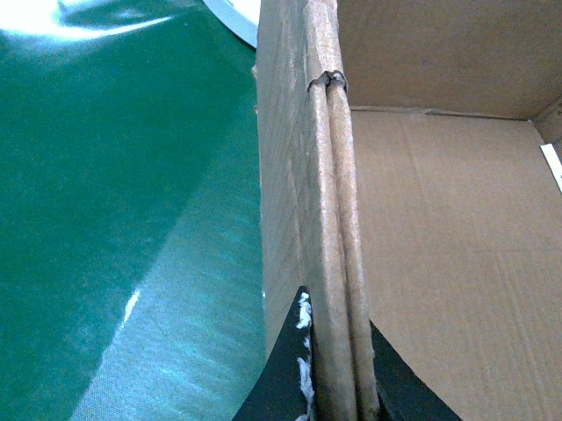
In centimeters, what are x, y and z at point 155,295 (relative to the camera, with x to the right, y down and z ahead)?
(-10.2, 5.7, 26.7)

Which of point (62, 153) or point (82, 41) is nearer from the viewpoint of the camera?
point (62, 153)

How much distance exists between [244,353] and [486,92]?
1.035 feet

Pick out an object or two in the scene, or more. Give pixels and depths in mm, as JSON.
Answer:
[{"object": "dark-green conveyor", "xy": [115, 220], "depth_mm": 292}]

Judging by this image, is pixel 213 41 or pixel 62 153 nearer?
pixel 62 153

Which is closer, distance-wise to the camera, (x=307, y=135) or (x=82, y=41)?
(x=307, y=135)

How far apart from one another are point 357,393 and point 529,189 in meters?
0.356

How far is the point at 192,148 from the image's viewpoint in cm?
34.1

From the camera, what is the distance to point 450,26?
0.875 feet

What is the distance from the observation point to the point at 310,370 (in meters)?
0.066

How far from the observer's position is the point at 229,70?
1.321 ft

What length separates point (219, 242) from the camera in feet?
0.973

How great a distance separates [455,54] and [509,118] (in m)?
0.132

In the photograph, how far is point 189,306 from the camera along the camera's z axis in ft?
0.876

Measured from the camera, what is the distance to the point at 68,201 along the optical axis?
294mm

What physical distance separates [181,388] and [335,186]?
221 millimetres

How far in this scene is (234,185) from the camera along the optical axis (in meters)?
0.327

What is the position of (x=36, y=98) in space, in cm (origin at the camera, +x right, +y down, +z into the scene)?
(-24.8, -11.9, 34.1)
